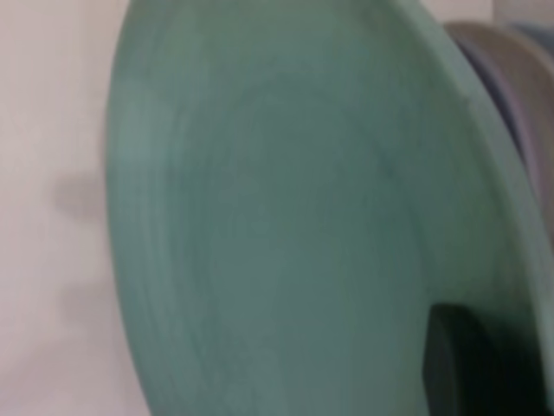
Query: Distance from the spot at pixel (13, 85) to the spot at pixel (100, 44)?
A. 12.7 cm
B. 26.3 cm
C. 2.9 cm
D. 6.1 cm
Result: D
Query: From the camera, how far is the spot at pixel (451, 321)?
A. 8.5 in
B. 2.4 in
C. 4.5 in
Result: C
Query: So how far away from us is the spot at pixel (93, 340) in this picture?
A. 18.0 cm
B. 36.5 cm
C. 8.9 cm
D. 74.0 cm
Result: B
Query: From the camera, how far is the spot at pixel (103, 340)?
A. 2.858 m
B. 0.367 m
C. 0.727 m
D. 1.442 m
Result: B
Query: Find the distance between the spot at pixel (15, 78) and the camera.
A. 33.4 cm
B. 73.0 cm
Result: A
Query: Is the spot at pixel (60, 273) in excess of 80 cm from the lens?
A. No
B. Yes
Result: A
